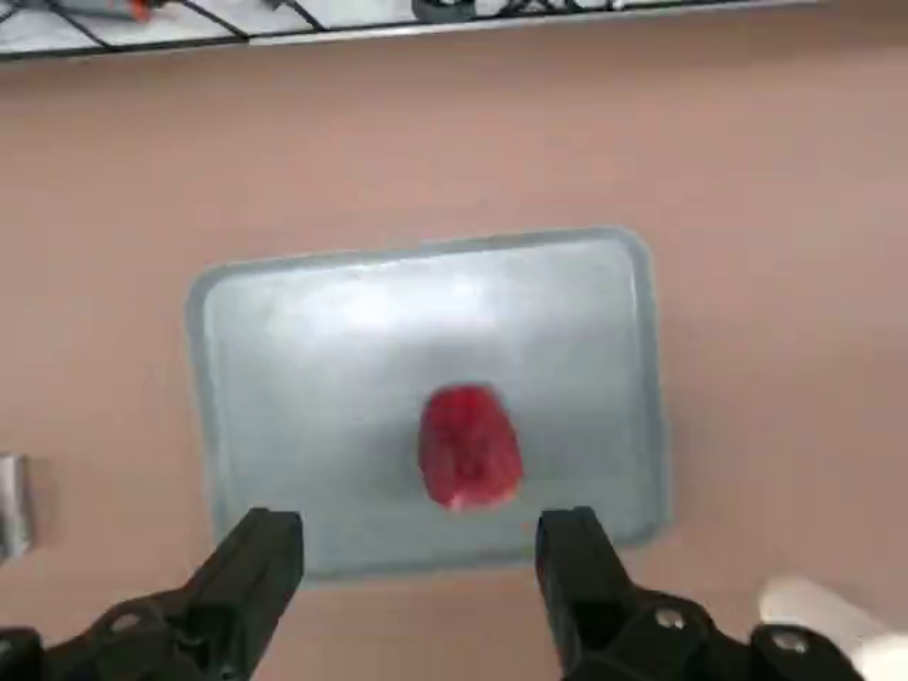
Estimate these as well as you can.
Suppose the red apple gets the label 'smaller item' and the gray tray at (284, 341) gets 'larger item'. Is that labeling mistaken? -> no
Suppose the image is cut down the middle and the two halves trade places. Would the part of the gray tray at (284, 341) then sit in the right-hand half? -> yes
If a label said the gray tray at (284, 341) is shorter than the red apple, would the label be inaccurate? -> yes
